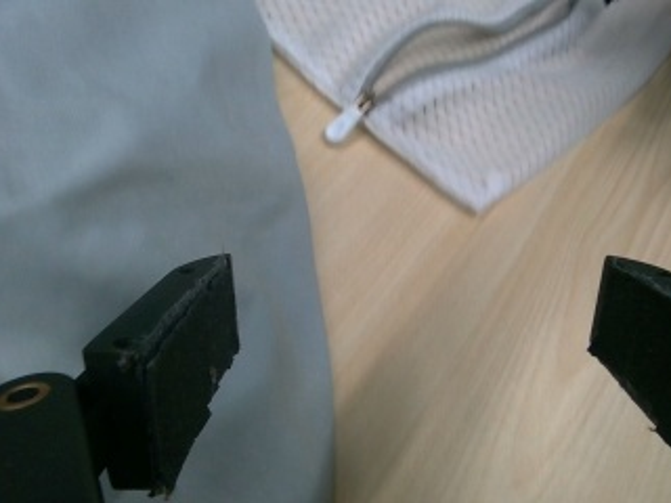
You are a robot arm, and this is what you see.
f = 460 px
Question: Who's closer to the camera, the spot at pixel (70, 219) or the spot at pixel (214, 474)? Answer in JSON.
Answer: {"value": "spot at pixel (214, 474)"}

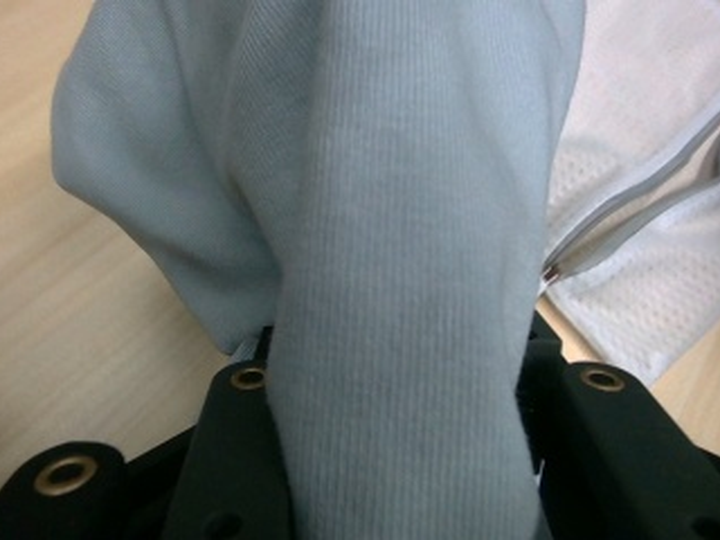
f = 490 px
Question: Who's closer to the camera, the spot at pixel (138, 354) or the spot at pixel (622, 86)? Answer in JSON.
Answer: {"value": "spot at pixel (138, 354)"}

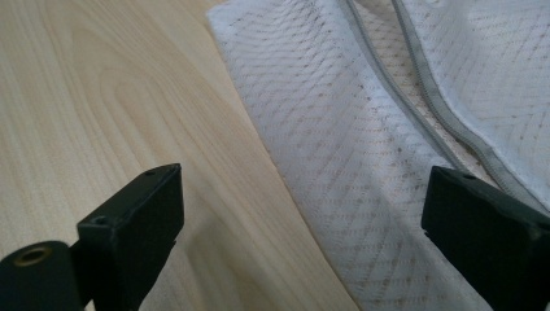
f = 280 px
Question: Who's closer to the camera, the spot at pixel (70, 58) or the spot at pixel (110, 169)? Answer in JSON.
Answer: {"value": "spot at pixel (110, 169)"}

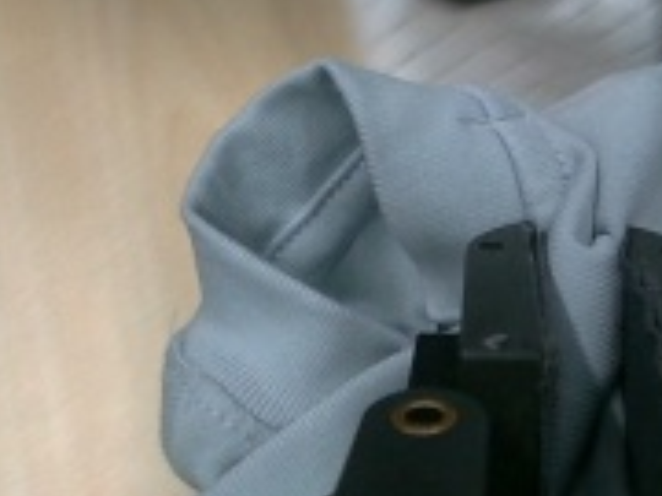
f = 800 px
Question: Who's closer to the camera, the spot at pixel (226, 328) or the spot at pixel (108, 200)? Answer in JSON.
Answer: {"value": "spot at pixel (226, 328)"}

